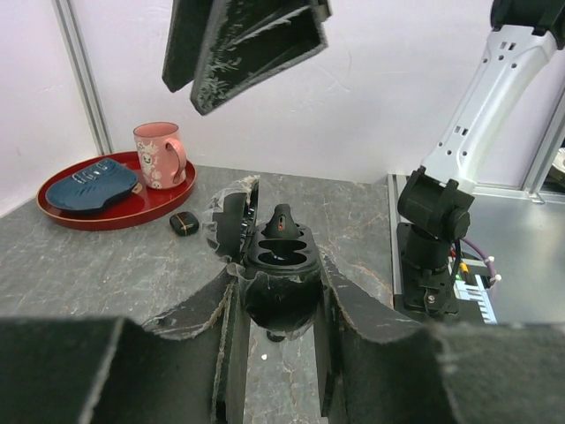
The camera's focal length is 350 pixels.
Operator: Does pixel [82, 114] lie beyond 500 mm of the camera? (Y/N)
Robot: Y
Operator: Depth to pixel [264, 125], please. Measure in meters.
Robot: Roughly 0.792 m.
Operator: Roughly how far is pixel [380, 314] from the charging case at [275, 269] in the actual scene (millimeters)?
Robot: 43 mm
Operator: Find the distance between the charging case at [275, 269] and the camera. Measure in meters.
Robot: Estimated at 0.119 m.
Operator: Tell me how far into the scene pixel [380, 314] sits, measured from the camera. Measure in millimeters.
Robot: Around 86 mm.
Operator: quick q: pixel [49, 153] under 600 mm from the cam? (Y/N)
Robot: N
